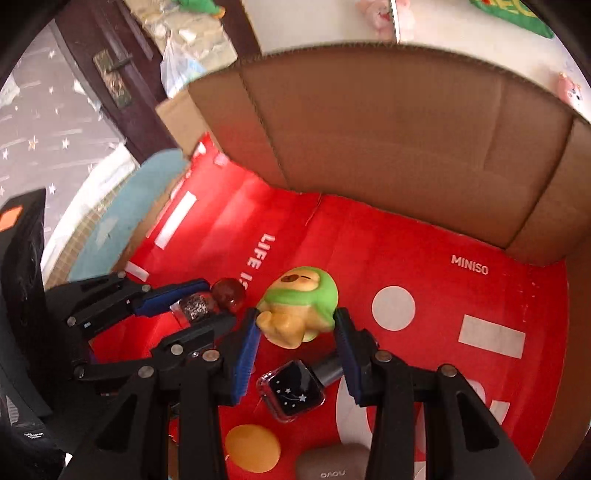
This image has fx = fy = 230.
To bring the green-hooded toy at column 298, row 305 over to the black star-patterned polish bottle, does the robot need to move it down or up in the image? Down
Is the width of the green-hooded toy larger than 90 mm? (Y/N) N
